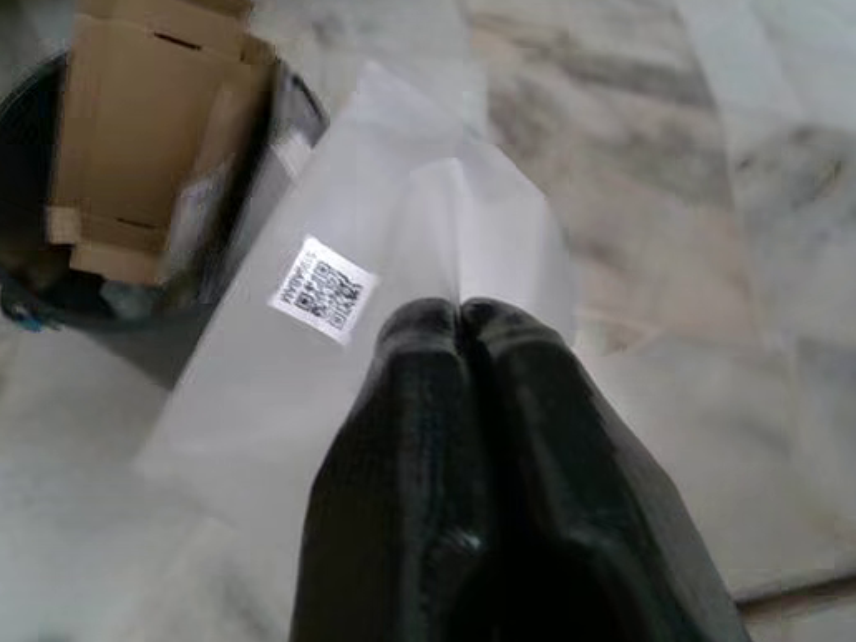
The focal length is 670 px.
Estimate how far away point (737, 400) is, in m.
0.78
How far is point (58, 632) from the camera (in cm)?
65.1
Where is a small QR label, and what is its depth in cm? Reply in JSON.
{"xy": [325, 289], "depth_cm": 12.8}
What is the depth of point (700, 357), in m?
0.79
